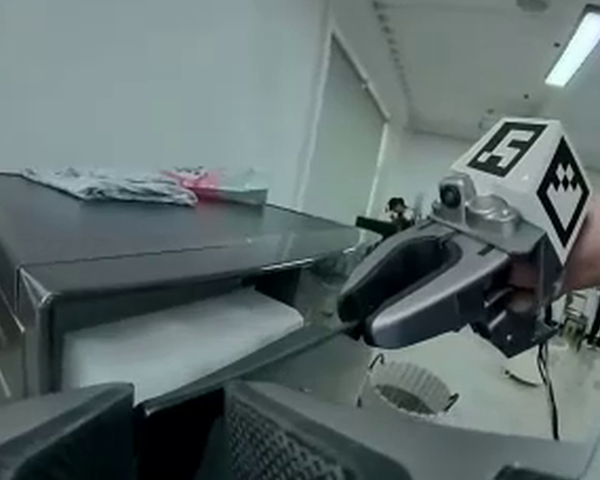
Seen from the camera, of point (297, 131) and point (335, 76) the further one is point (335, 76).
From the viewpoint of this photo, point (156, 152) is 1.0 meters away.
As the crow flies, point (125, 85) to point (297, 131) is 1.4 meters.
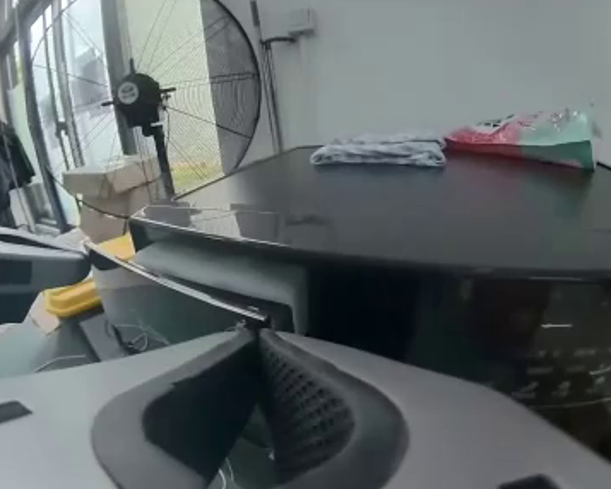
Seen from the camera, of point (389, 43) and point (139, 170) the further one is point (139, 170).
From the viewpoint of this photo, point (84, 159) is 1.6 meters away.
As the crow flies, point (139, 170) to point (35, 262) is 1.2 meters.
